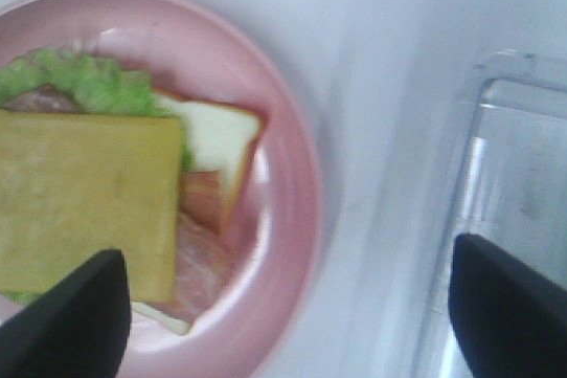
Query: After a horizontal flip of this photo, the cheese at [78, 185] would be on which side of the gripper: right or left?
Result: Right
Query: If something struck the plate at [198, 57] on its right as seen in the photo, would the plate at [198, 57] move toward the middle or the edge of the frame?
Result: The edge
Query: Which vertical rule-of-thirds line is the plate at [198, 57] farther from: left or right?
Result: Right
